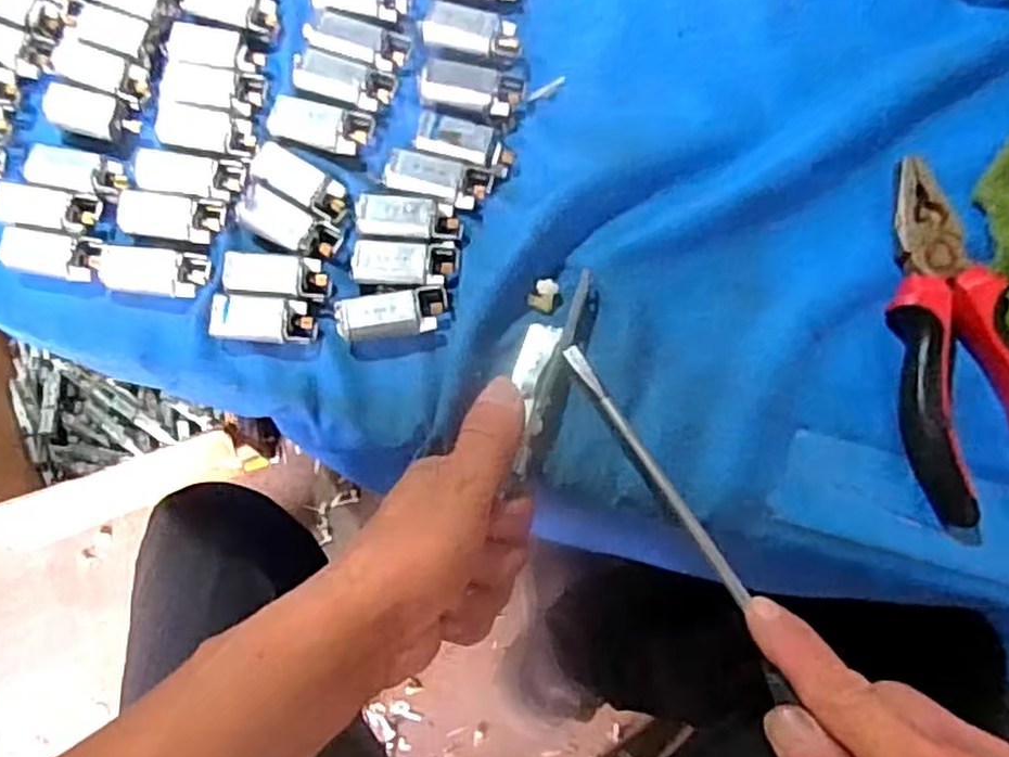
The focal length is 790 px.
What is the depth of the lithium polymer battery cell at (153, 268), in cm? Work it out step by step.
Edges: (96, 266), (210, 278)
Physical size ≈ 5.2 cm
Size in the image = √((210 − 96)² + (278 − 266)²) = 115 px
Distance = focal length × physical size ÷ size in the image = 790 × 5.2 ÷ 115 = 35.7 cm
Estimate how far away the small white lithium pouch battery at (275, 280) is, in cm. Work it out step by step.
Edges: (221, 271), (331, 282)
Physical size ≈ 4.9 cm
Size in the image = √((331 − 221)² + (282 − 271)²) = 111 px
Distance = focal length × physical size ÷ size in the image = 790 × 4.9 ÷ 111 = 34.9 cm
